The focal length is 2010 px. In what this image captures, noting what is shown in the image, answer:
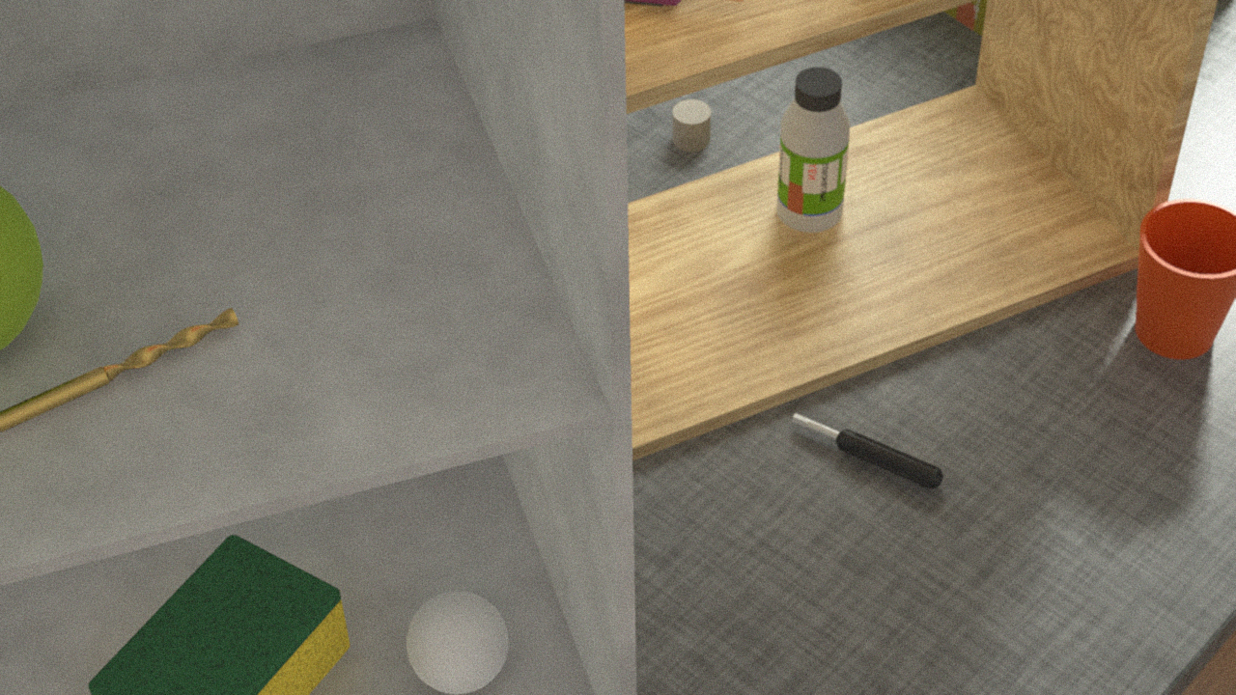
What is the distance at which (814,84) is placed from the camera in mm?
1287

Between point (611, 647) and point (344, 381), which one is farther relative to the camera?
point (611, 647)

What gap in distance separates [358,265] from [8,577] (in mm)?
167

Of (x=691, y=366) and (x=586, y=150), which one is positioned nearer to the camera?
(x=586, y=150)

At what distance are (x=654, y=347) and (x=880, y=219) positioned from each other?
0.638 feet

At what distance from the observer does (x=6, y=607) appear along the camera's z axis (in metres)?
0.886

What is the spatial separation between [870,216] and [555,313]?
0.694 m

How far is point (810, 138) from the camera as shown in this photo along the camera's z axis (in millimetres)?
1297

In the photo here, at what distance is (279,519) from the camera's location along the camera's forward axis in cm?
91.8

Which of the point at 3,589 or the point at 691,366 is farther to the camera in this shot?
the point at 691,366

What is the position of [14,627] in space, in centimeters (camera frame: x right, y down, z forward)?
(-26.4, 12.3, 87.9)

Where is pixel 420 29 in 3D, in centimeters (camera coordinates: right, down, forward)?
(-8.0, -12.9, 81.4)

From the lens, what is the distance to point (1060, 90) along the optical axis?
1357 millimetres

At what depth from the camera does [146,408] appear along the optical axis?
0.673m

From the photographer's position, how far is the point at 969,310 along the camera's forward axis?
4.267ft

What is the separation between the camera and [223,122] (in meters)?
0.776

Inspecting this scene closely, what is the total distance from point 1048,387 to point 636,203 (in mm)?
307
